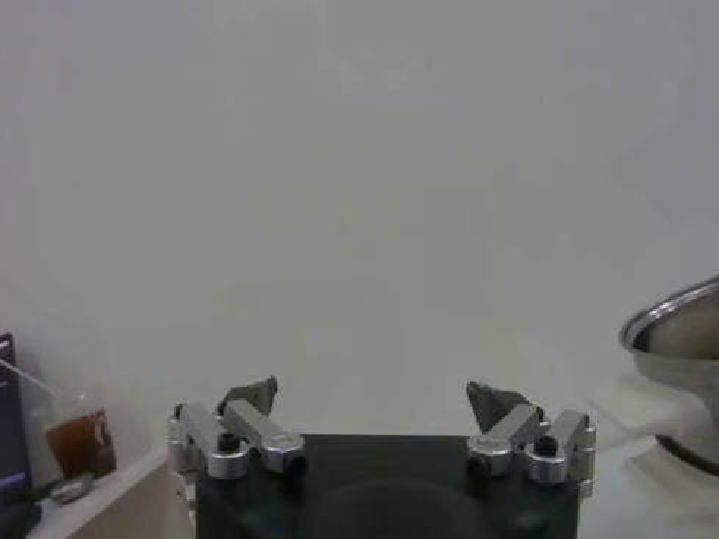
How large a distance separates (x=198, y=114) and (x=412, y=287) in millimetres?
408

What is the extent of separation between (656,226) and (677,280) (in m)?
0.078

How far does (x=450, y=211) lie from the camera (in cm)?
68.2

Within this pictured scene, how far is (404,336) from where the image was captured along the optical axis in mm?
696

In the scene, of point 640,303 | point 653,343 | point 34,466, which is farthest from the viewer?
point 34,466

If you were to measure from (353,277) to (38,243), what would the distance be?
50.7cm

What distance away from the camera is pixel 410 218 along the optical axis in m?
0.689

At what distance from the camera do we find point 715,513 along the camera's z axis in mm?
294

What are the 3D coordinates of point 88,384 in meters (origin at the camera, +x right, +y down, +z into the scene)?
(-0.431, 0.183, 0.756)

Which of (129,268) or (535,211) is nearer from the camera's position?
(535,211)

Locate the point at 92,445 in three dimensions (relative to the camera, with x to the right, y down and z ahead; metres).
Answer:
(-0.373, 0.247, 0.665)

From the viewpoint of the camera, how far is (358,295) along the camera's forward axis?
27.61 inches

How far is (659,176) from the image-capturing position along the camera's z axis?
64.7cm

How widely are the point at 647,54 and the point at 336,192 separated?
46.0 centimetres

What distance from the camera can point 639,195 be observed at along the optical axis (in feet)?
2.136

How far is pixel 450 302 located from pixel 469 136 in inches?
9.18

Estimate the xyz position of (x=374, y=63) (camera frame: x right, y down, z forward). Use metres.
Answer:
(0.021, -0.292, 0.686)

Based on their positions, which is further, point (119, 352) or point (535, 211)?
point (119, 352)

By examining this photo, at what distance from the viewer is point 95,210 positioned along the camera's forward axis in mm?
741

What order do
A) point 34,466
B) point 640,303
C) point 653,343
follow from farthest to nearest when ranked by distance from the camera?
1. point 34,466
2. point 640,303
3. point 653,343

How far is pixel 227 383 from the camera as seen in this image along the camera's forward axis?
2.392ft

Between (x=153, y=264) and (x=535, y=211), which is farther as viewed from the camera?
(x=153, y=264)

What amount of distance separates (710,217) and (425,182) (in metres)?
0.381
